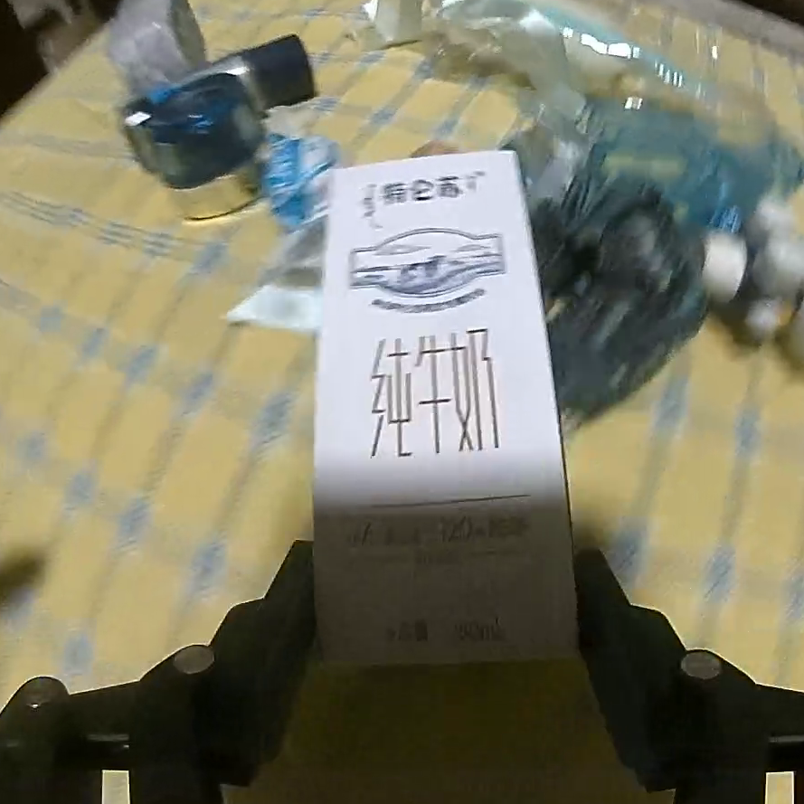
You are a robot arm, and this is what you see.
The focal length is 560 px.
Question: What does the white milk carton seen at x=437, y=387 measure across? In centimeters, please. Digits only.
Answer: 5

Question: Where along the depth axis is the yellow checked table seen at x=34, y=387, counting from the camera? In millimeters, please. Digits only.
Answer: 170

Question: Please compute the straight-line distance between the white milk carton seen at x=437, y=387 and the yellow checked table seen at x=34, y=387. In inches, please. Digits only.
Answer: 6

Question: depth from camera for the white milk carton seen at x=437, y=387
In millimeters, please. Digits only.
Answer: 119

